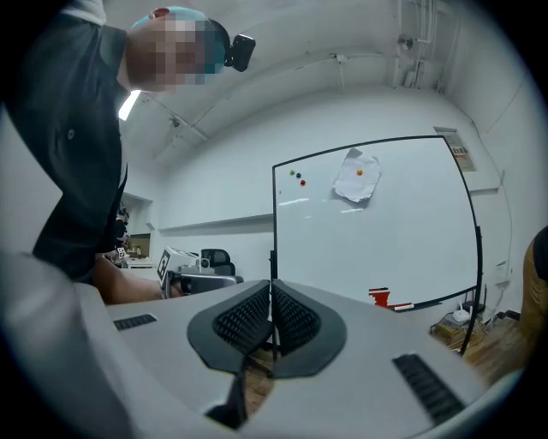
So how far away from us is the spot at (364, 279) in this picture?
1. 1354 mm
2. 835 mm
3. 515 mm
3

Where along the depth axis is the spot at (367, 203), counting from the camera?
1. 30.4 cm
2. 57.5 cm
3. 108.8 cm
2

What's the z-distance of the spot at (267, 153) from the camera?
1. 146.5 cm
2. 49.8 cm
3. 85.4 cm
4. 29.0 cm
1

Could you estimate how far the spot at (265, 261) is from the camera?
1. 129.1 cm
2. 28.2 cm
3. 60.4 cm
1

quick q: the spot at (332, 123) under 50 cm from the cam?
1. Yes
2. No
2

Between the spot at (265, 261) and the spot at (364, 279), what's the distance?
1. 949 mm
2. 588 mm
1

